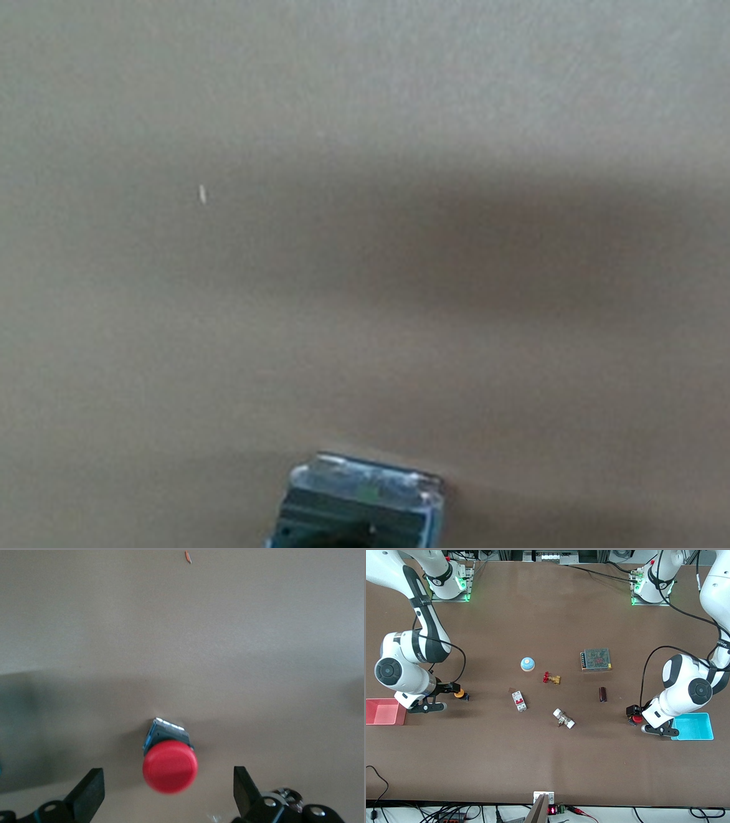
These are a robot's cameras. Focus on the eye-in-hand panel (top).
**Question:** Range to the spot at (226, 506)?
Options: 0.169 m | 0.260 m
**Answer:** 0.260 m

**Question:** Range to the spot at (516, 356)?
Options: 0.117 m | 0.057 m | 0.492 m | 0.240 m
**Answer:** 0.240 m

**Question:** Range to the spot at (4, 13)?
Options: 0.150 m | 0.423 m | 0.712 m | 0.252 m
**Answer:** 0.252 m

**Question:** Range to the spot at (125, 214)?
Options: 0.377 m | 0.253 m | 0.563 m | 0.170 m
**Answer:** 0.253 m

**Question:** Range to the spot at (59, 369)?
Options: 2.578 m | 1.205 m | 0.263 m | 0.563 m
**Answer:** 0.263 m

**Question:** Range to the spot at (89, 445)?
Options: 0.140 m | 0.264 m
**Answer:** 0.264 m

